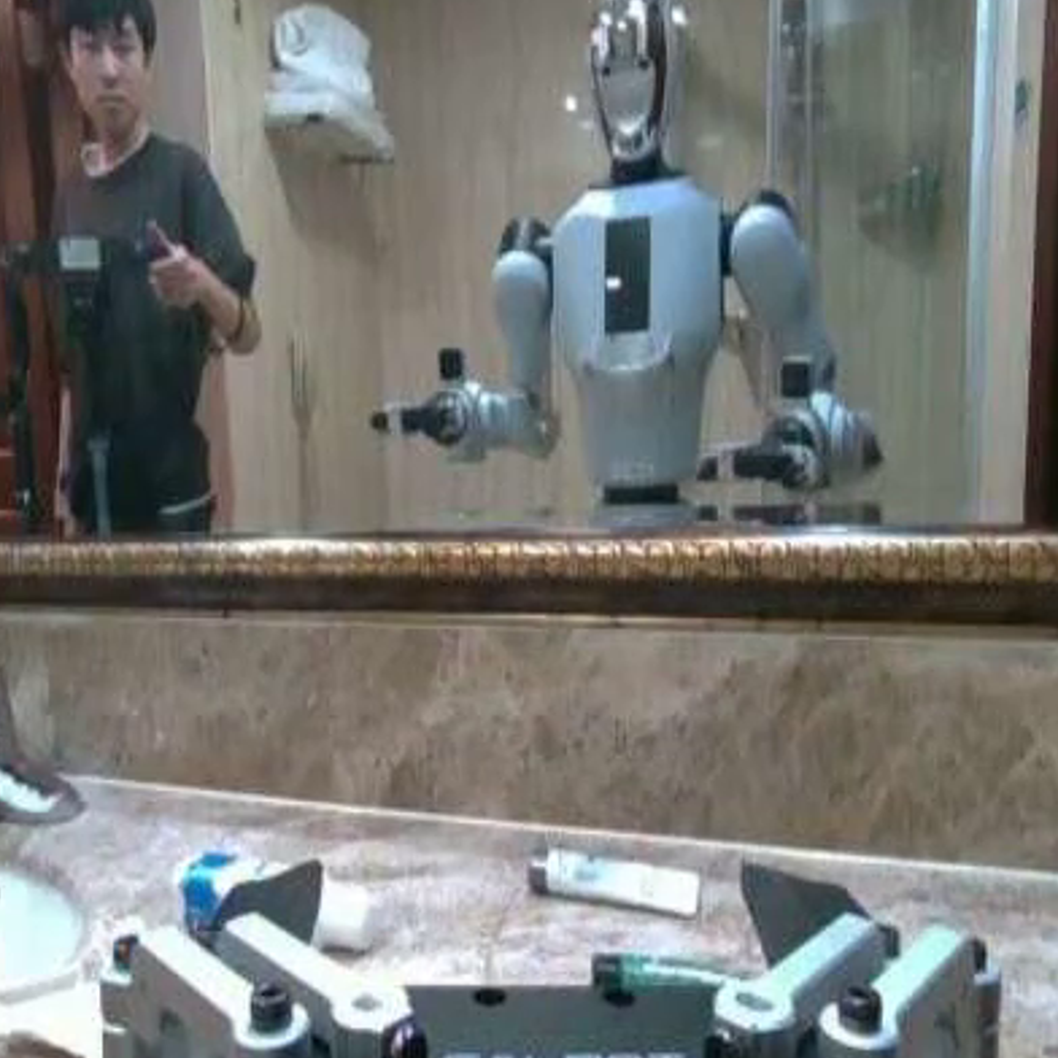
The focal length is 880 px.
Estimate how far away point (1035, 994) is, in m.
0.477
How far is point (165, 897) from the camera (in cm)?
65.3
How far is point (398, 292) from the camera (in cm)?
279.9
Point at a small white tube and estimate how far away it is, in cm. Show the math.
Position in the image: (573, 875)
Edge pixels: (529, 868), (699, 895)
Size in pixels = sqrt((699 - 529)^2 + (895 - 868)^2) = 172 px
Actual size ≈ 11.5 cm
Depth = focal length * actual size / size in pixels = 880 * 11.5 / 172 = 58.8 cm
